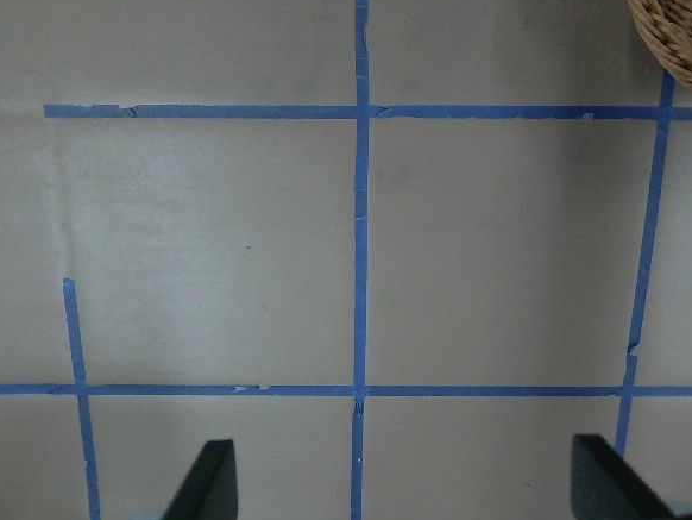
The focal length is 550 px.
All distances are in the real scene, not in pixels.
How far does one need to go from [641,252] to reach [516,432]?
19.0 cm

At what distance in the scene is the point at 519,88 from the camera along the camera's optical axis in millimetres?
420

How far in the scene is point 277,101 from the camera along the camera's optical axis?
42.7cm

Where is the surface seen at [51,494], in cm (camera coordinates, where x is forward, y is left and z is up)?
(52.4, 27.4, -21.9)

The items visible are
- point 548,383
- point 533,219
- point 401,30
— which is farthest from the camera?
point 548,383

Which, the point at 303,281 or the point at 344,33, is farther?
the point at 303,281

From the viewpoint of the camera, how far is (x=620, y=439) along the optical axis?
495 millimetres

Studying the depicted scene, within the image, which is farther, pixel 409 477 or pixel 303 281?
pixel 409 477

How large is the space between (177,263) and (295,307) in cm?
10.4

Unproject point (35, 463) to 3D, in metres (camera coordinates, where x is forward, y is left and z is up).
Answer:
(0.515, 0.285, -0.187)

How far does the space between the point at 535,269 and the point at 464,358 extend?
98mm

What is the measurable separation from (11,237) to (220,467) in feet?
1.365

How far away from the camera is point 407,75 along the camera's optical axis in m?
0.420

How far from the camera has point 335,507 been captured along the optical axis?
51.9 centimetres

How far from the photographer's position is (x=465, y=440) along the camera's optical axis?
499 mm

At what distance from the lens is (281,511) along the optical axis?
0.522m

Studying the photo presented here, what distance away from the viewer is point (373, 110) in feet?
1.401

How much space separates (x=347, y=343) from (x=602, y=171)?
0.823 ft

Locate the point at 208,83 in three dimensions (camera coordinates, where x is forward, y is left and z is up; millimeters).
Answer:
(426, 105, 135)

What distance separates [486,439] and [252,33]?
1.295ft

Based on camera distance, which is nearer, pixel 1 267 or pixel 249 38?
pixel 249 38

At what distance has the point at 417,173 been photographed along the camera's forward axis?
1.439 ft

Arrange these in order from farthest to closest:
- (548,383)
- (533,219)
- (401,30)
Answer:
(548,383)
(533,219)
(401,30)
